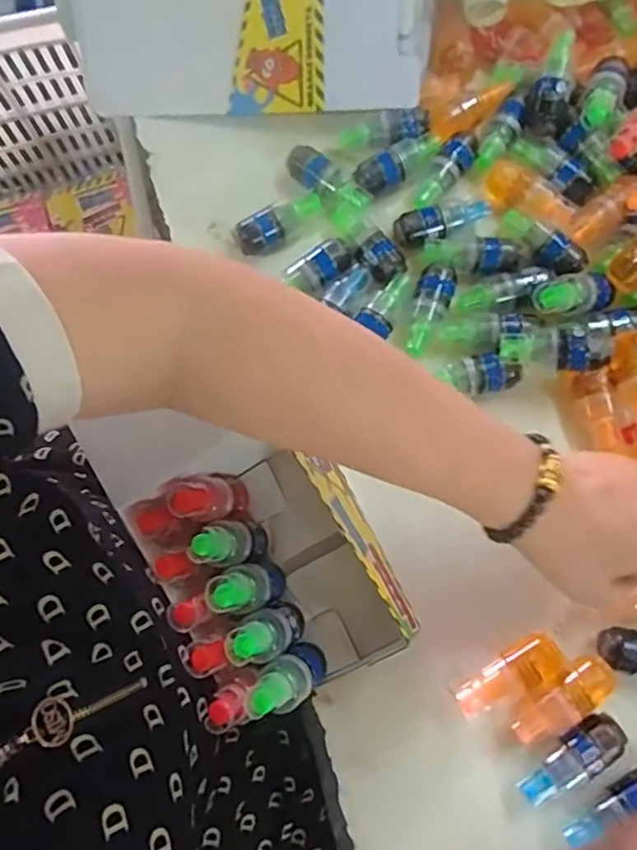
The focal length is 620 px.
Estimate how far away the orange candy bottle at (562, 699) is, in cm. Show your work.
Edge pixels: (521, 743), (608, 665)
Real span: about 8.1 cm
Span in the image = sqrt((608 - 521)^2 + (743 - 665)^2) = 117 px
Distance from the camera = focal length * real span / span in the image = 620 * 8.1 / 117 = 42.9 cm
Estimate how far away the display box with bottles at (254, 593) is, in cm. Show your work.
Edge pixels: (193, 474), (289, 712)
Real span: about 17.6 cm
Span in the image = sqrt((289 - 193)^2 + (712 - 474)^2) = 257 px
Distance from the camera = focal length * real span / span in the image = 620 * 17.6 / 257 = 42.5 cm
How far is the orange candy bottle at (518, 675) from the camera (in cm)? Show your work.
Edge pixels: (462, 712), (559, 647)
Real span: about 8.2 cm
Span in the image = sqrt((559 - 462)^2 + (712 - 647)^2) = 117 px
Distance from the camera = focal length * real span / span in the image = 620 * 8.2 / 117 = 43.5 cm
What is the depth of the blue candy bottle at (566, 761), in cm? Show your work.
Edge pixels: (525, 800), (619, 724)
Real span: about 8.2 cm
Span in the image = sqrt((619 - 525)^2 + (800 - 724)^2) = 121 px
Distance from the camera = focal length * real span / span in the image = 620 * 8.2 / 121 = 42.0 cm
